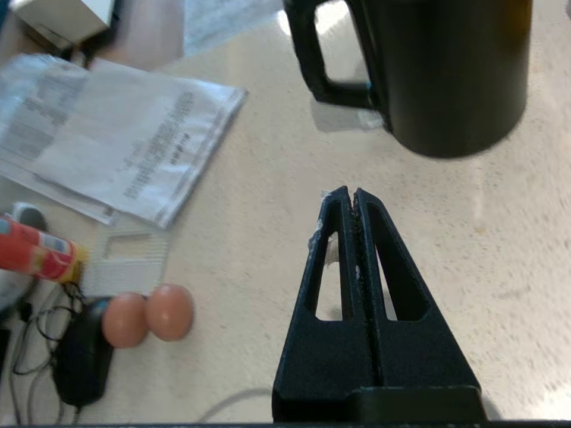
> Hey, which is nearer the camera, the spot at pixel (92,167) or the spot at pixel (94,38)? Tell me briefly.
The spot at pixel (92,167), by the look of it.
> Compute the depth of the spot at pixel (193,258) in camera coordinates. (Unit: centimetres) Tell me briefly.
Estimated at 44.9 cm.
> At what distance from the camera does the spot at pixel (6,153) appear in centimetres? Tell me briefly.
Somewhere near 63.9 cm.
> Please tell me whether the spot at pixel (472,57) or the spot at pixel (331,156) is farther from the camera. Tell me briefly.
The spot at pixel (331,156) lies farther out.
